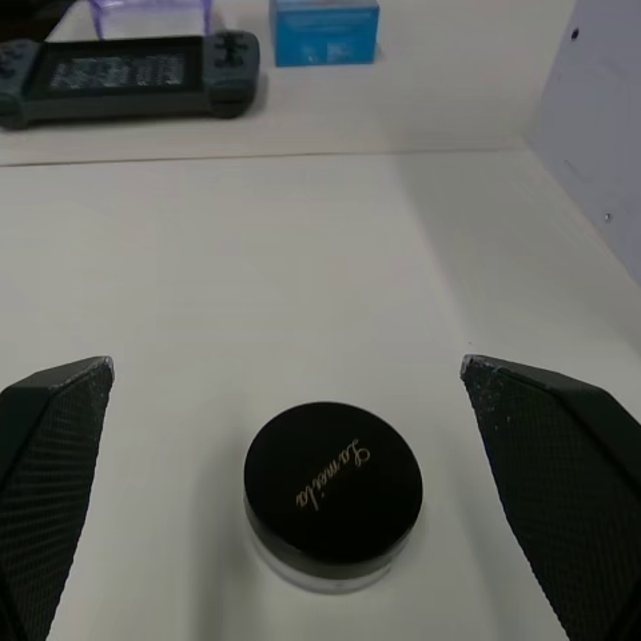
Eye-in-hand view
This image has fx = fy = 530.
**Question:** From the camera, how far is the black compact at [331, 474] (centimetres)?
**Answer:** 15.9

**Question:** Does the black compact at [331, 474] measure less than 2 centimetres from side to side? Yes or no?
**Answer:** No

